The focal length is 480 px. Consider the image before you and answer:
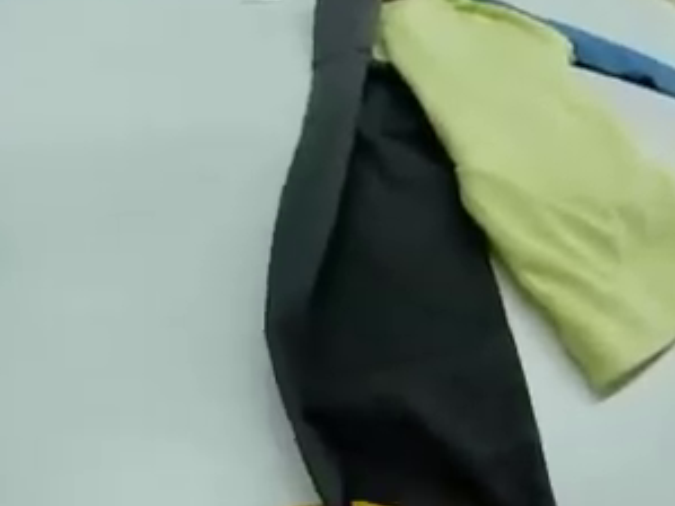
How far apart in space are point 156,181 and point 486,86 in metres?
0.19

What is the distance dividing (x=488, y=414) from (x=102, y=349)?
129 millimetres

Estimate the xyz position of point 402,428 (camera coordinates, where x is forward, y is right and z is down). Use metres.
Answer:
(0.130, 0.019, 0.050)

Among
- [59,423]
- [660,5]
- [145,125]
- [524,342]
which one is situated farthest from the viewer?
[660,5]

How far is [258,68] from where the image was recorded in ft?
0.98

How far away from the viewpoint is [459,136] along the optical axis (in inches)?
8.55

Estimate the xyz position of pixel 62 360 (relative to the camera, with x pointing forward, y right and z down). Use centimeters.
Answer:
(14.3, -9.5, 3.5)

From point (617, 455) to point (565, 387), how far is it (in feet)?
0.10

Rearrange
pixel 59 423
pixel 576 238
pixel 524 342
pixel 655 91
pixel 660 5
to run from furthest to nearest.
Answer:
pixel 660 5 > pixel 655 91 > pixel 576 238 > pixel 524 342 > pixel 59 423

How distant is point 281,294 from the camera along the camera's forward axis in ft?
0.53

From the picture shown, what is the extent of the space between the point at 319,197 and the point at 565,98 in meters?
0.18

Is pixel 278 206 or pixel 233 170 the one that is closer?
pixel 278 206

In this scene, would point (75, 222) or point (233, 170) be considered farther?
point (233, 170)

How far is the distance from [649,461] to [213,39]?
1.228 ft

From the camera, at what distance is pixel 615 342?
0.15 metres

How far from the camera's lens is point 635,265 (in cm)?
18.4

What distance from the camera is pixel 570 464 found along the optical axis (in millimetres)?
126

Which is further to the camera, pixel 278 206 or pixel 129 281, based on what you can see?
pixel 278 206

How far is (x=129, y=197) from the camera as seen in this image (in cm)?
20.2

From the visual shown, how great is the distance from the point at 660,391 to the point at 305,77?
0.26m

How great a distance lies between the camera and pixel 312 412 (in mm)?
131

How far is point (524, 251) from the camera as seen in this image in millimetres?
174

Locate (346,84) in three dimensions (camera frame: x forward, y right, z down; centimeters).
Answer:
(25.5, 0.5, -9.4)
